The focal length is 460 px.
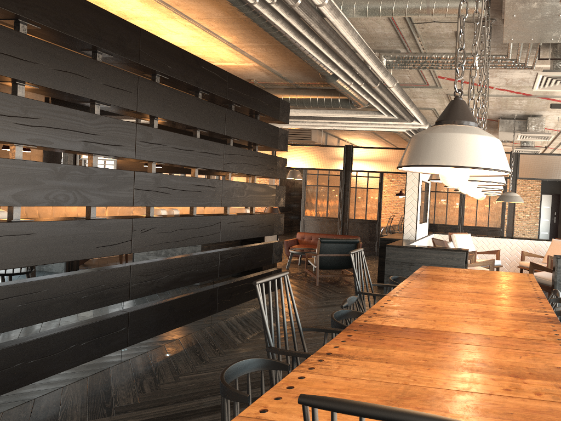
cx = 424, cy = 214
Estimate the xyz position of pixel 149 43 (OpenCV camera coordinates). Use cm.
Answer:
(-230, -143, 379)

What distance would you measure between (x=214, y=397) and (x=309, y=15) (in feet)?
9.08

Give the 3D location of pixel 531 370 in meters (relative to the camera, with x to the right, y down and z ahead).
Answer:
(0.44, 0.64, 1.88)

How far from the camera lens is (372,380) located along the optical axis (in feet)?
5.52

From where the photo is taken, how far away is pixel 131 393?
3.22 meters

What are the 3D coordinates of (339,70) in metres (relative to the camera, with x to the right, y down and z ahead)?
(-0.87, -1.47, 4.62)

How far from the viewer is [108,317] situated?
3574 millimetres

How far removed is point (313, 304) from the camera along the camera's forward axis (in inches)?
243

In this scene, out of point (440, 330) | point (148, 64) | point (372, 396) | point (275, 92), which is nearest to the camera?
point (372, 396)

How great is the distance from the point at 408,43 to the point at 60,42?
2.89 metres

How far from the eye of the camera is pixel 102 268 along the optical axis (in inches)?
139

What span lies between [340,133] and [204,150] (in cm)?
710

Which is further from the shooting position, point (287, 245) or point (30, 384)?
point (287, 245)

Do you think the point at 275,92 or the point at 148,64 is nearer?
the point at 148,64

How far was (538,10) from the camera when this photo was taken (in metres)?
3.23

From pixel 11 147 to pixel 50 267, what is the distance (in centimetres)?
82

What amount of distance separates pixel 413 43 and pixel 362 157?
6.40 meters

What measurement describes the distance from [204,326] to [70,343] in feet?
5.38

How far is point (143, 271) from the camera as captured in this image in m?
3.87

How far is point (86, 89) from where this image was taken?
3242 mm

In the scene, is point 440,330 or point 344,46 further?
point 344,46

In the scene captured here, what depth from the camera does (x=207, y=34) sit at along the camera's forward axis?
4.80 meters

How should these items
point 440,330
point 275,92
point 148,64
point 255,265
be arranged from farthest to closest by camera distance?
1. point 275,92
2. point 255,265
3. point 148,64
4. point 440,330
